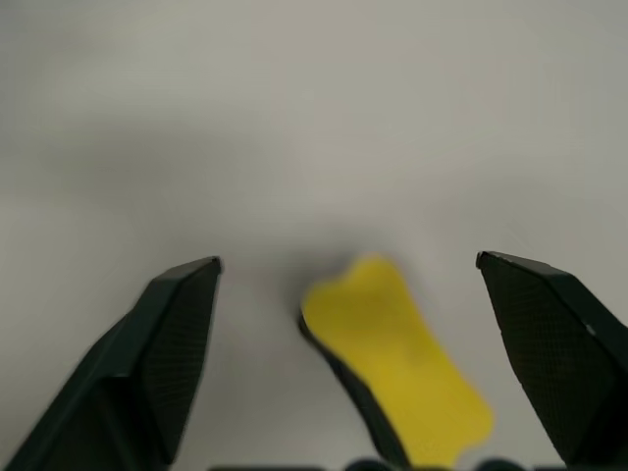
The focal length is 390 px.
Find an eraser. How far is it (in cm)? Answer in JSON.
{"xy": [397, 363], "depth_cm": 13.3}
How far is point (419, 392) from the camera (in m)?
0.13
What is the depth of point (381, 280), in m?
0.14
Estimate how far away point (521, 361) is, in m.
0.08
